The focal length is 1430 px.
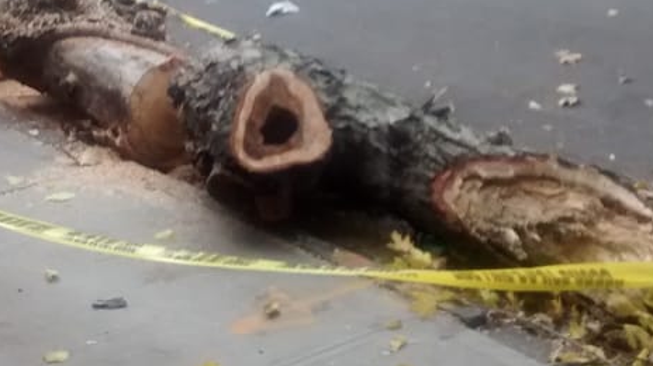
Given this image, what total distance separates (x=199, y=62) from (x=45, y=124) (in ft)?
5.72

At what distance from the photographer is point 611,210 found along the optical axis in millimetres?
4806

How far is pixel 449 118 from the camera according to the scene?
17.0ft

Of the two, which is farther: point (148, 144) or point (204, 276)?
point (148, 144)

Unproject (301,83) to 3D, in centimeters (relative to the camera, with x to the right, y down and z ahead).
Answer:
(-9, -36, 515)

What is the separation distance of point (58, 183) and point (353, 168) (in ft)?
4.86

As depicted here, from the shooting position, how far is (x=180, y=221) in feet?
17.9

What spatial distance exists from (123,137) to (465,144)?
74.7 inches

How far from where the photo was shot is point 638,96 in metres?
6.94

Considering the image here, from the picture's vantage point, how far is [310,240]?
524 cm

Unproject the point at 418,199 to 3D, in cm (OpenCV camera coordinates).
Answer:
(31, 5, 493)

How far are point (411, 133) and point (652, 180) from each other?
1316 mm

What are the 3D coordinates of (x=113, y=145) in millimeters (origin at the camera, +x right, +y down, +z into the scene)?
(-959, -166, 6378)

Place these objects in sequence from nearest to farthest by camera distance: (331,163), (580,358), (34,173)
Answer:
1. (580,358)
2. (331,163)
3. (34,173)

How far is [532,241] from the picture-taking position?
466 centimetres

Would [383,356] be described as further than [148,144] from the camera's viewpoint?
No

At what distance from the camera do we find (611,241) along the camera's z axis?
4.68m

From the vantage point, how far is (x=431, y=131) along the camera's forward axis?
197 inches

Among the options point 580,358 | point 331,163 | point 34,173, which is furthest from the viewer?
point 34,173

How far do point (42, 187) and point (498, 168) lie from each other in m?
2.08

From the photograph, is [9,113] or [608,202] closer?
[608,202]

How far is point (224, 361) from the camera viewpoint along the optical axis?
170 inches

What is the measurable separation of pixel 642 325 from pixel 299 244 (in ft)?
4.49
